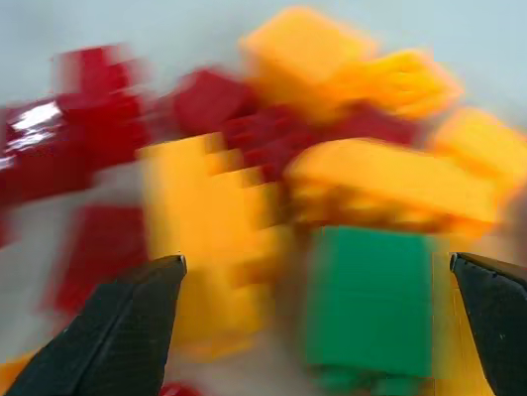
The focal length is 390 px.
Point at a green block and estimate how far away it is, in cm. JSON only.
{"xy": [368, 330], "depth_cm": 10.1}
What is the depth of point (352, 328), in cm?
10.1
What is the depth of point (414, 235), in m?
0.115
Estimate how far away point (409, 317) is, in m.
0.103
